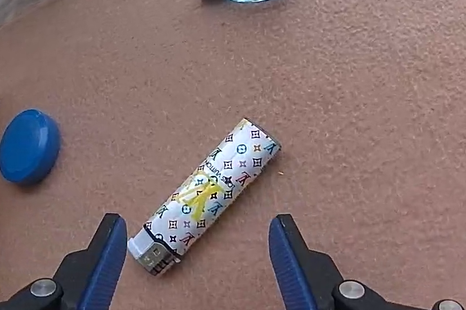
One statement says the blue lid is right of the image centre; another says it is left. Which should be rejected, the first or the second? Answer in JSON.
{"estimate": "the first"}
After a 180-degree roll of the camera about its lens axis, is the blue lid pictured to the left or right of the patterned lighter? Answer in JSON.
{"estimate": "right"}
